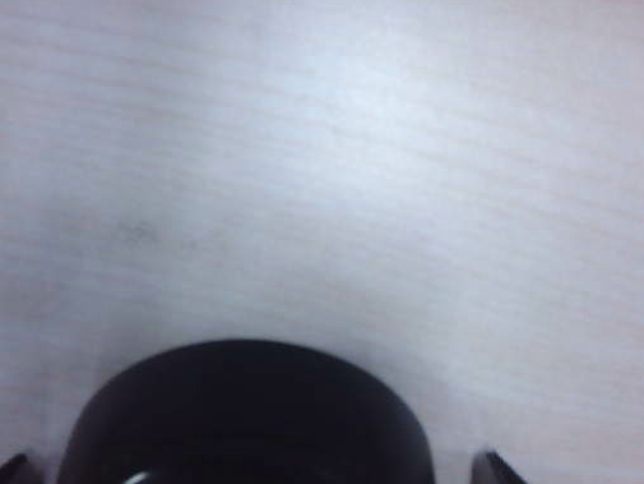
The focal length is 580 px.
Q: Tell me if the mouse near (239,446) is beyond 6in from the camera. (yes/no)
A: no
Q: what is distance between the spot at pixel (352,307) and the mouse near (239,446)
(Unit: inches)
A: 1.4
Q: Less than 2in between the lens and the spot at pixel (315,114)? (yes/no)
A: no
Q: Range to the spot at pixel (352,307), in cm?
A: 10.2
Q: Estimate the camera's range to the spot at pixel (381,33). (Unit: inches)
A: 3.9
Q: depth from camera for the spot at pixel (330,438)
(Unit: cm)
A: 7.8
